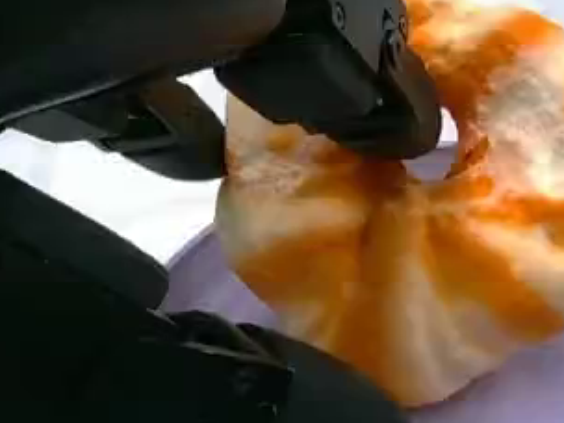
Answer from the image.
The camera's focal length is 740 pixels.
(1) From the surface at (x=292, y=201), how far is the surface at (x=410, y=269)?
Solution: 2.9 cm
(2) What distance is the surface at (x=292, y=201) from the camera at?
Solution: 15.8 cm
(3) Find the distance between the surface at (x=533, y=203) and the camera.
Solution: 14.4 cm
(4) How far into the scene is the surface at (x=410, y=269), counting from the camera?
Solution: 15.4 cm
